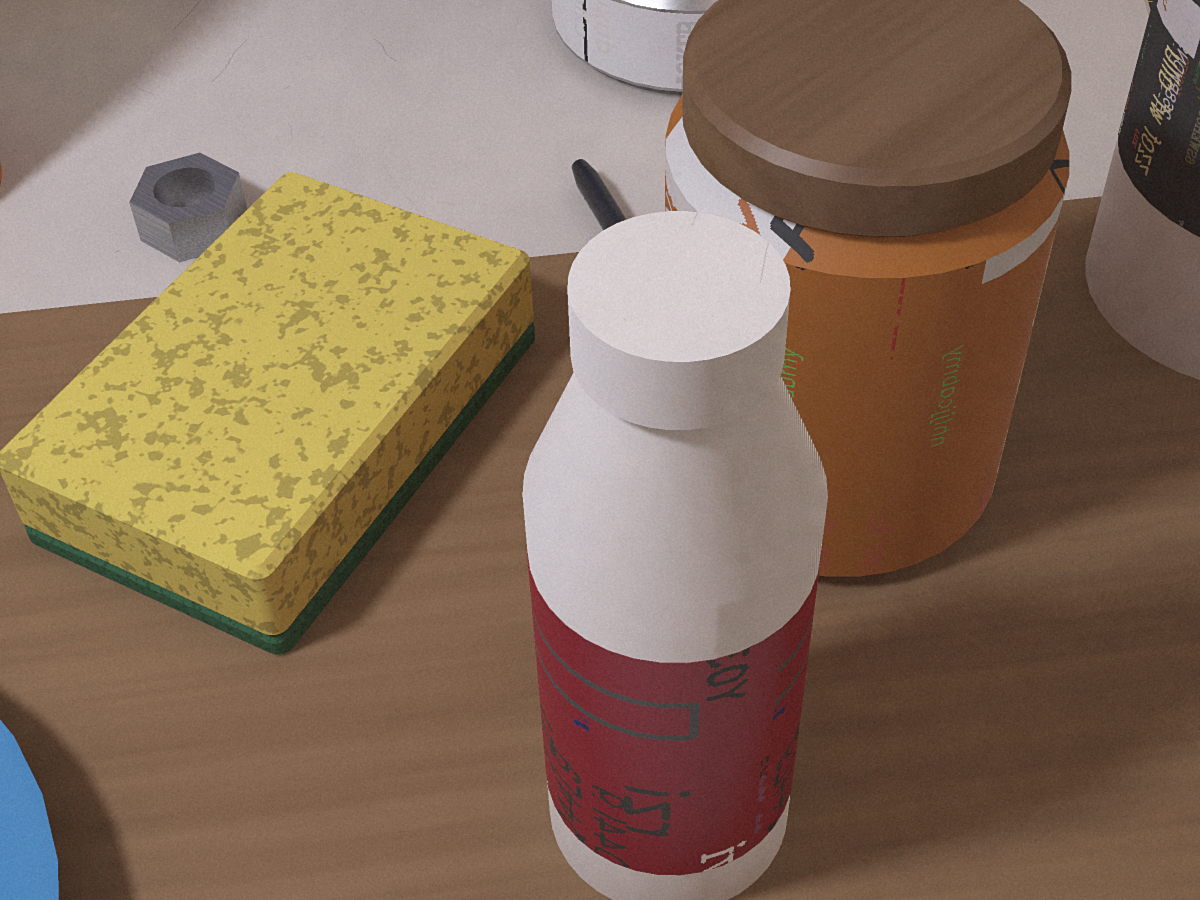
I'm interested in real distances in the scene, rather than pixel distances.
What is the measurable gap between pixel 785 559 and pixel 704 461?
0.077 ft

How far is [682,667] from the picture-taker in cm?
25.0

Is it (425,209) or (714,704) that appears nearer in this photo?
(714,704)

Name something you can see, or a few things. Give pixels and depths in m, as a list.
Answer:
- nut (186, 204): 0.452 m
- bottle (673, 562): 0.235 m

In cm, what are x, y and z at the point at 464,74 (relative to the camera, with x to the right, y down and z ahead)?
(-4.0, -11.2, 49.2)

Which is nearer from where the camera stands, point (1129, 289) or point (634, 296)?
point (634, 296)

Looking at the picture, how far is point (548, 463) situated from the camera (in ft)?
0.800

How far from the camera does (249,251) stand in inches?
15.49

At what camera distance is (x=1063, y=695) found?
13.39 inches

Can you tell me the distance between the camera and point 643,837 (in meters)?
0.290

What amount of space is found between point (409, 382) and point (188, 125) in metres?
0.159

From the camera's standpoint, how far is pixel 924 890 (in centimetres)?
31.2

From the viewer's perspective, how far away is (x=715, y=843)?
29.2cm

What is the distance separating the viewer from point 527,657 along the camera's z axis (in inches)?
13.75

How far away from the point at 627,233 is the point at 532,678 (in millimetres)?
140

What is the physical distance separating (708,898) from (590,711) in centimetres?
6.2

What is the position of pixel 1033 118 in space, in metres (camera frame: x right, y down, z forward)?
(0.075, -0.057, 0.287)

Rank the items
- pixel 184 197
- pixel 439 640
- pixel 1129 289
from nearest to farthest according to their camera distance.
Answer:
pixel 439 640
pixel 1129 289
pixel 184 197
